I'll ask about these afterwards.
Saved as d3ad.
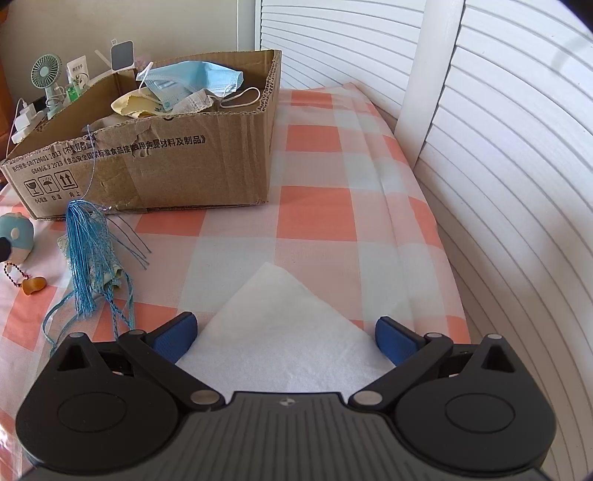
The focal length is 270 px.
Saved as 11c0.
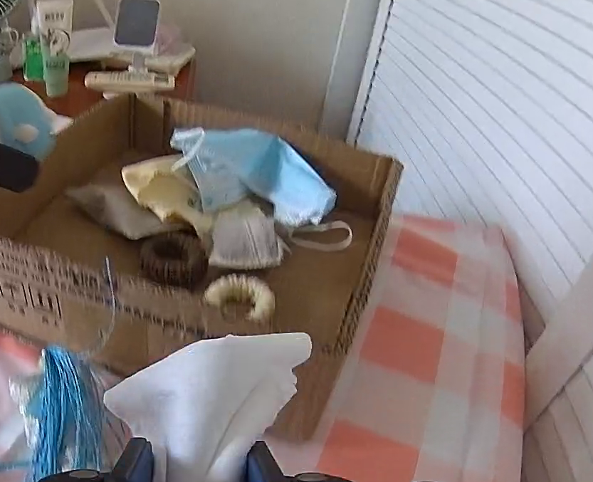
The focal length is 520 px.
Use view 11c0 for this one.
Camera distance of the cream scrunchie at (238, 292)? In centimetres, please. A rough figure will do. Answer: 34
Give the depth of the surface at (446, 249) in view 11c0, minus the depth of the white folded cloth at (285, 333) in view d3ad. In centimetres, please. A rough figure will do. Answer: 33
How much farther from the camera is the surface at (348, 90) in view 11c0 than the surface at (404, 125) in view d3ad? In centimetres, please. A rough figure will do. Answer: 77
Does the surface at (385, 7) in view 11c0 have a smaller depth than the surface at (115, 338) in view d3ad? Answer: No
